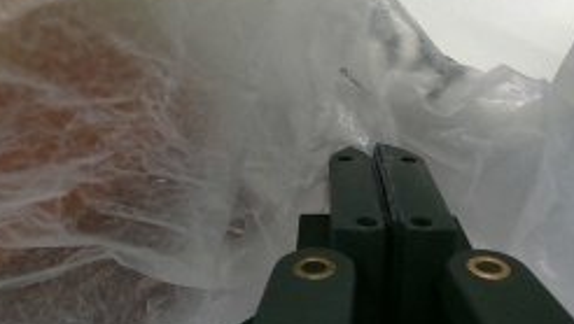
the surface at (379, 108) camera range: 0.130 m
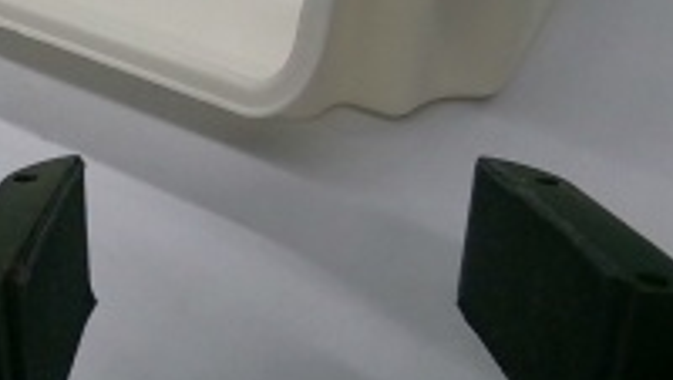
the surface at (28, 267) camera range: 0.070 m
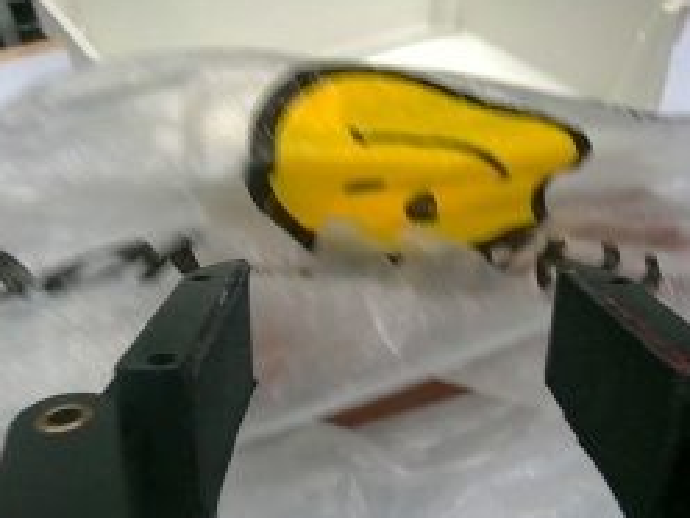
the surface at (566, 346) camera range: 0.096 m
